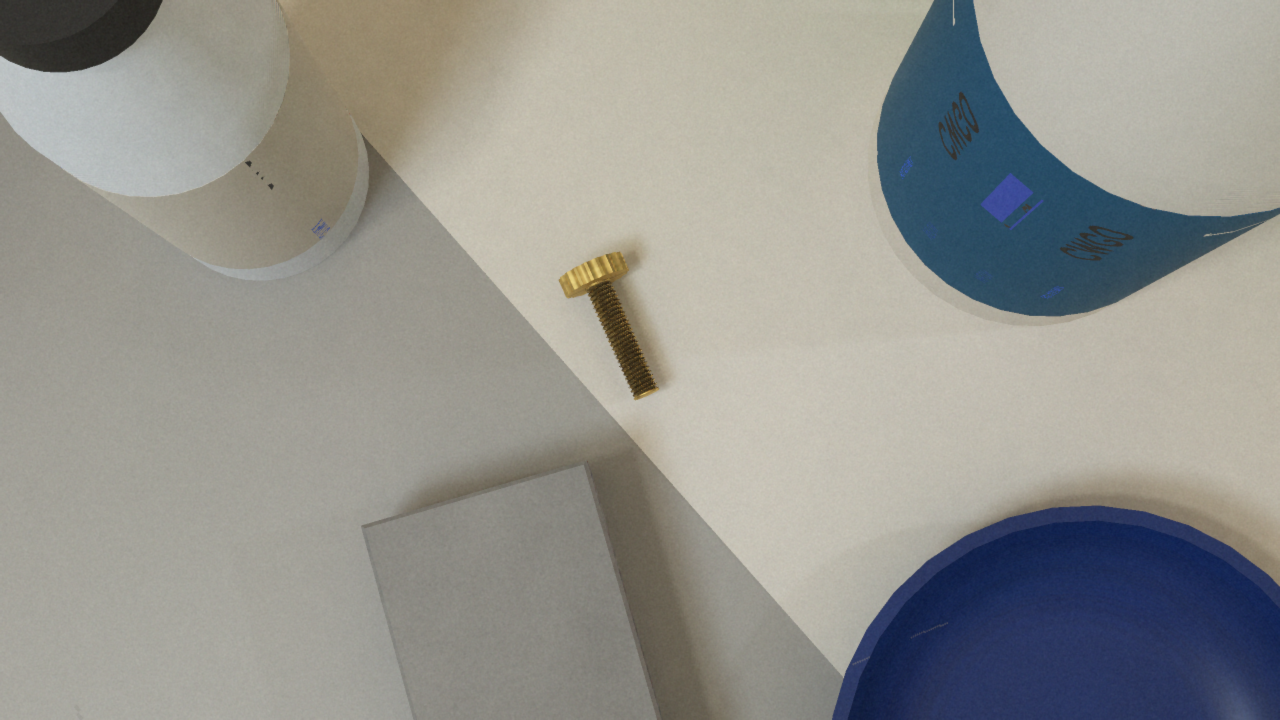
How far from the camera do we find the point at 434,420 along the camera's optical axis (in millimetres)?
364

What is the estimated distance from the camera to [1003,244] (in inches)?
11.96

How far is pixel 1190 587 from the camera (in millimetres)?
348

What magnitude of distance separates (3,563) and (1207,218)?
0.822ft

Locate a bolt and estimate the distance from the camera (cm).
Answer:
(612, 316), 35.7 cm

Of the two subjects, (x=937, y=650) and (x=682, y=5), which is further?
(x=682, y=5)

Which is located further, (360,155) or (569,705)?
(360,155)

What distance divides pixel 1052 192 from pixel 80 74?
145mm

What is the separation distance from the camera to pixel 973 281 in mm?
338

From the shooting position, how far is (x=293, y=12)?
374mm

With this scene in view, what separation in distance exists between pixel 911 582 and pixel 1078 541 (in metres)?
0.036

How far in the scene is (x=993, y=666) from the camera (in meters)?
0.354

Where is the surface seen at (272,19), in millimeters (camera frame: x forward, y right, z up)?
(273, -58, 54)

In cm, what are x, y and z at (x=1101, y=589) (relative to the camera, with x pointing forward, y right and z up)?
(35.3, 9.5, -4.7)

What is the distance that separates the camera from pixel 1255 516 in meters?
0.362

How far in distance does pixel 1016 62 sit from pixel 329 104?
0.138 meters

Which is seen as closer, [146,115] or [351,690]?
[146,115]

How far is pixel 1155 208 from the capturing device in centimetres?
25.0
